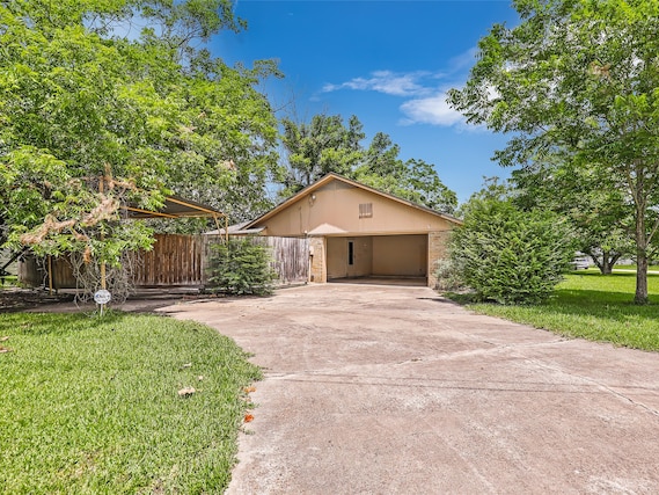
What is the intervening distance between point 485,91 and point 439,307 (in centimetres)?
626

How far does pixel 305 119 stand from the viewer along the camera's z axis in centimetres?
2917

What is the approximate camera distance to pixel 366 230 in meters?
15.3

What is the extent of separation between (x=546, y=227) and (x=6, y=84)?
34.5ft

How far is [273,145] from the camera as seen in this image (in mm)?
18938

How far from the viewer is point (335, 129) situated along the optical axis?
29.1m

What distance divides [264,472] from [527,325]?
587 cm

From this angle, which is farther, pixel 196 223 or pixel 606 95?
pixel 196 223

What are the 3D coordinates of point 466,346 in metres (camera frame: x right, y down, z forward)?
(1.88, 1.35, 5.17)

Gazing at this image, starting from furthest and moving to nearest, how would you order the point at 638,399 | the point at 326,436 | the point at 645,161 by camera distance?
the point at 645,161 → the point at 638,399 → the point at 326,436

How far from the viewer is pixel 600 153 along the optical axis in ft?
24.9

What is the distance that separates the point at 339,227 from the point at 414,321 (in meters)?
9.09

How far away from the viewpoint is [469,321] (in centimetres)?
704

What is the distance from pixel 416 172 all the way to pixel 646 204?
2415cm

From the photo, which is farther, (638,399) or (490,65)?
(490,65)

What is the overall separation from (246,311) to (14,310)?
4.79m

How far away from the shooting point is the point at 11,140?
5.91 m

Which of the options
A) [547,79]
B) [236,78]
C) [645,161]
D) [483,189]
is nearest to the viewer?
[645,161]

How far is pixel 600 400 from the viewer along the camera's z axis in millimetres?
3230

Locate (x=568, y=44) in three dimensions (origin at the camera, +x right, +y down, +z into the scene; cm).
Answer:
(542, -461, 848)

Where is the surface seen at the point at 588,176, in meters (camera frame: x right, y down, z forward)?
(5.90, -1.61, 8.47)

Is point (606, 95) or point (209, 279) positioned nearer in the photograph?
point (606, 95)

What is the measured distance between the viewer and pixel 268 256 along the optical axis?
38.8 feet
